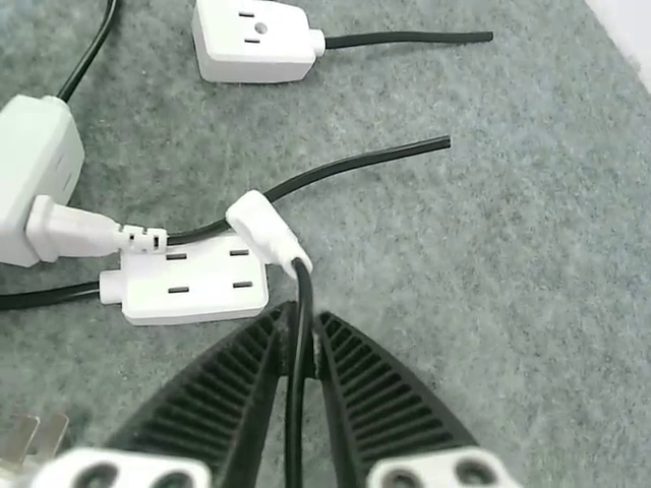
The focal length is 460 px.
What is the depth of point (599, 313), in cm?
26.1
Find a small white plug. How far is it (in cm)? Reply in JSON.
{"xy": [251, 216], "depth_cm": 14.6}
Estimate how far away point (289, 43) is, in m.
0.200
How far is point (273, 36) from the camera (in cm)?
19.8
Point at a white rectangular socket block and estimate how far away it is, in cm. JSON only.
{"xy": [209, 280], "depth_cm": 16.1}
